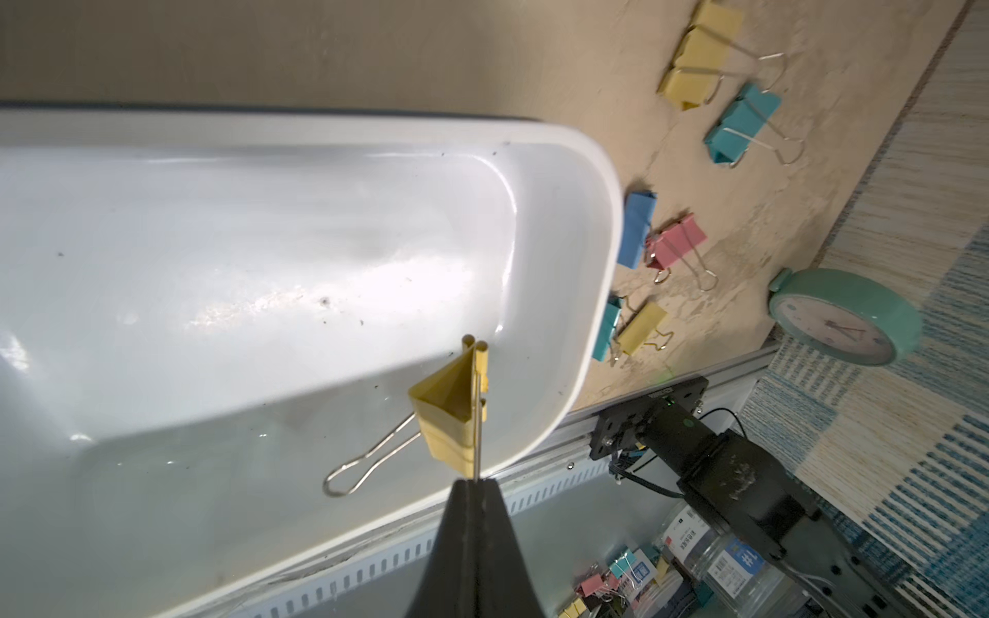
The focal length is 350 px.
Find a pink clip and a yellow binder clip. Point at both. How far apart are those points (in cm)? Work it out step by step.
Pink clip: pixel (667, 245), depth ≈ 28.9 cm
Yellow binder clip: pixel (448, 432), depth ≈ 13.2 cm
Offset in the image plane ≈ 19.3 cm
Depth offset = 28.9 − 13.2 = 15.7 cm
Total distance = √(offset in the image plane² + depth offset²) = √(19.3² + 15.7²) = 24.9 cm
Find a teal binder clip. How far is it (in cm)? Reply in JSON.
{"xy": [736, 130], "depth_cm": 26.2}
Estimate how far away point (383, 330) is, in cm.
18.9
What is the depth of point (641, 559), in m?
0.670
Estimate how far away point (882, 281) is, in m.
0.459
